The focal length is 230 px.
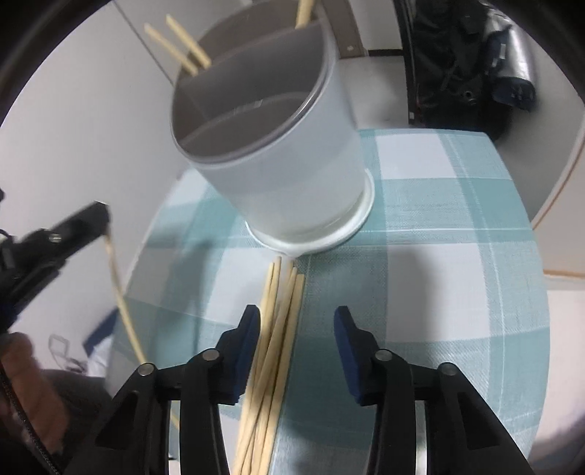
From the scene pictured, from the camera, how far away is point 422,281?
13.7 cm

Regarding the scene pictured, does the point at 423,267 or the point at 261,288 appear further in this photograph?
the point at 261,288

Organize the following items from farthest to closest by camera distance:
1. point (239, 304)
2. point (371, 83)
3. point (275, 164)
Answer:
point (371, 83)
point (239, 304)
point (275, 164)

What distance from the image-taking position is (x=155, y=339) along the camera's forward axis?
7.25 inches

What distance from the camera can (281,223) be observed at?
14.2 cm

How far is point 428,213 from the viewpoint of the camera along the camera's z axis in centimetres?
15.8

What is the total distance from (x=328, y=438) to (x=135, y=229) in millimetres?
1083

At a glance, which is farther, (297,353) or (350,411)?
(297,353)

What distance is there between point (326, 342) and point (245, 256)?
0.104 m

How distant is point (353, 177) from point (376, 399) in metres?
0.122

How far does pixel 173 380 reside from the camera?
0.066 meters

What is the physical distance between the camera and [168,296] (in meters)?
0.206

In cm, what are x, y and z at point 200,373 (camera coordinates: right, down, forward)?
(-3.4, 4.2, 6.5)

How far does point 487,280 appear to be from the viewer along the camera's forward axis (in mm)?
116

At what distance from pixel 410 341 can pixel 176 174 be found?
123.5 centimetres

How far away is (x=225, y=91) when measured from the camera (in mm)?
117

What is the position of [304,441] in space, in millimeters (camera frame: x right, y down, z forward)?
(4, 122, 108)

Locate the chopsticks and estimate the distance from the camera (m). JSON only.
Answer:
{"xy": [272, 351], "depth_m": 0.145}
